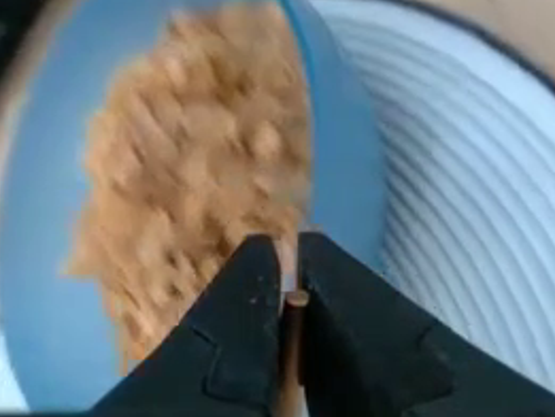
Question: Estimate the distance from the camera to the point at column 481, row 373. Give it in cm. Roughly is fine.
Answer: 6 centimetres

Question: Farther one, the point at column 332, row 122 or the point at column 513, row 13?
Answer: the point at column 513, row 13

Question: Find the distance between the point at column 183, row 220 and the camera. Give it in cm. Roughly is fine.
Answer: 21 centimetres

